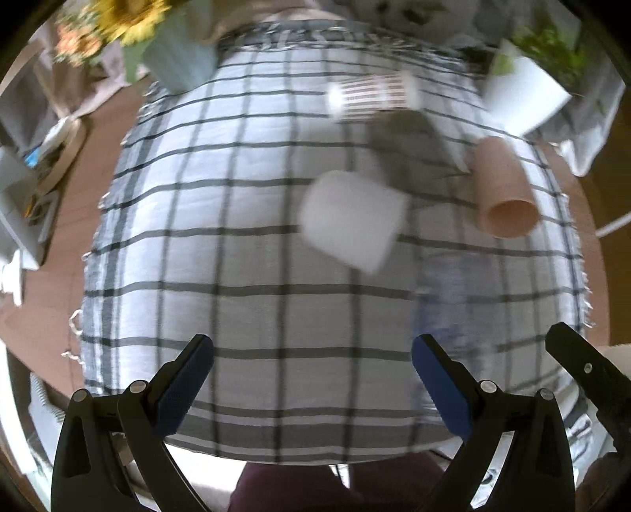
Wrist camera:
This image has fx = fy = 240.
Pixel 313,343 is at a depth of 19.1 cm.
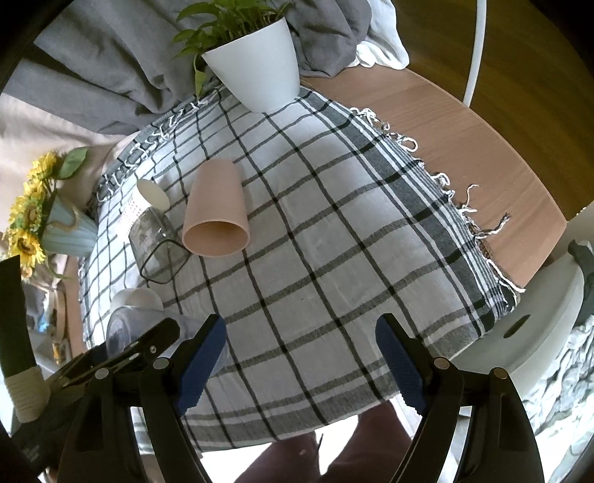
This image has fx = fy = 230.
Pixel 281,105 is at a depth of 32.9 cm.
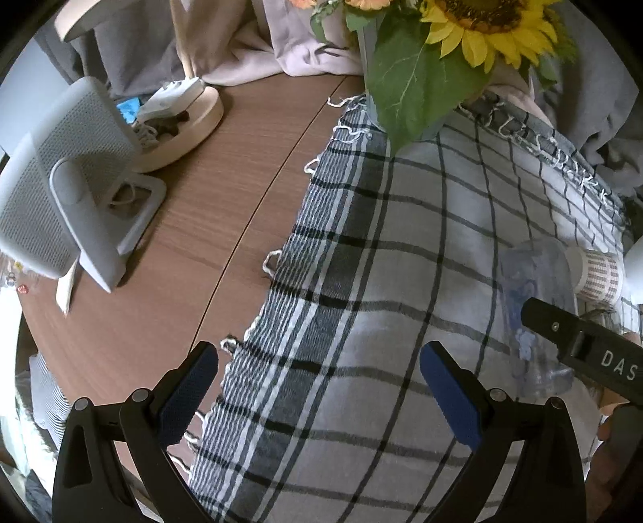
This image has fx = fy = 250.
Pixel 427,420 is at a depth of 15.4 cm.
